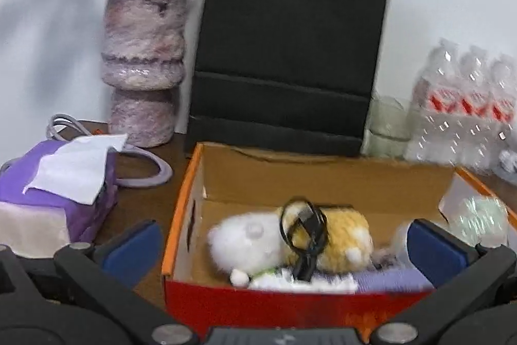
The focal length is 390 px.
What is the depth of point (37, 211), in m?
0.263
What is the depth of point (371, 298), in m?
0.230
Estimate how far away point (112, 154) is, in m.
0.364
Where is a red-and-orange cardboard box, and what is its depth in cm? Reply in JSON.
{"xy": [185, 193], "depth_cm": 31.4}
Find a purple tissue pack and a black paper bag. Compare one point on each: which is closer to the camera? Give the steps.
Purple tissue pack: at (47, 199), depth ≈ 27.0 cm
Black paper bag: at (288, 49), depth ≈ 52.1 cm
Depths: 27.0 < 52.1
Closer: purple tissue pack
